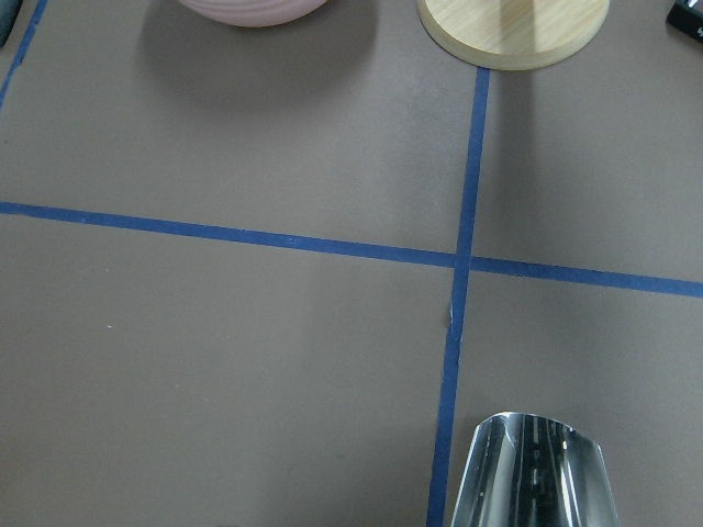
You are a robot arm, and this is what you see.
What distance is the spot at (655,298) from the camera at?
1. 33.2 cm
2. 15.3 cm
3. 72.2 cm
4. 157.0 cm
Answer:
1. 33.2 cm
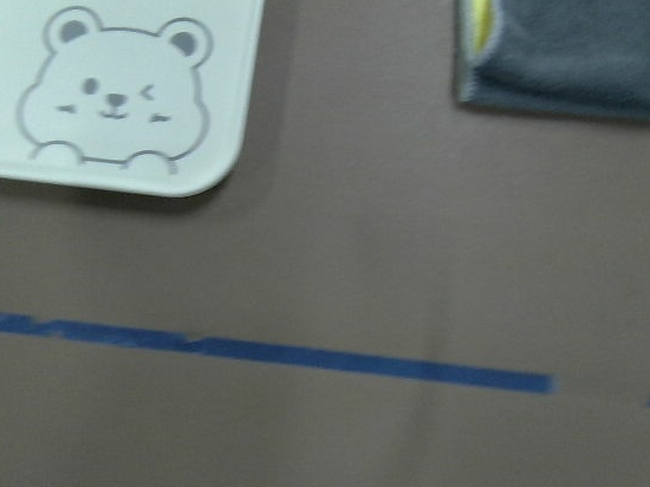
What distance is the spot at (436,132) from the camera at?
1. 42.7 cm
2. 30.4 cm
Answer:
2. 30.4 cm
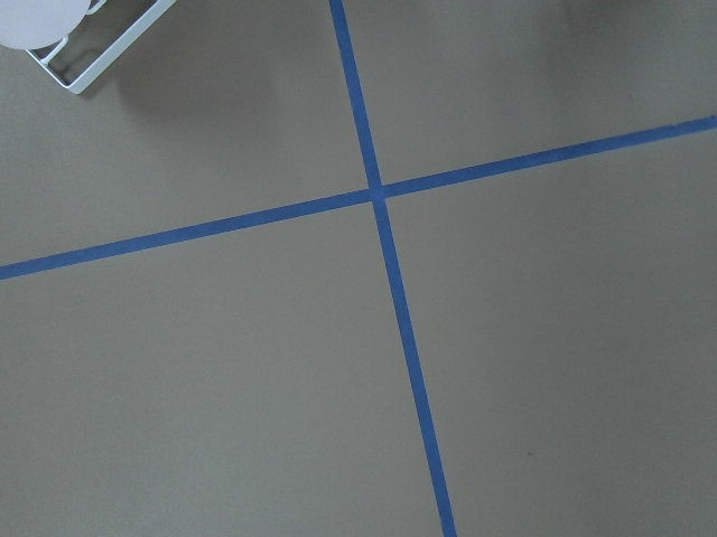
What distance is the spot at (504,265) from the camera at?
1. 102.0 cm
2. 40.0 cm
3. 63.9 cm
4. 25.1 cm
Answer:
2. 40.0 cm
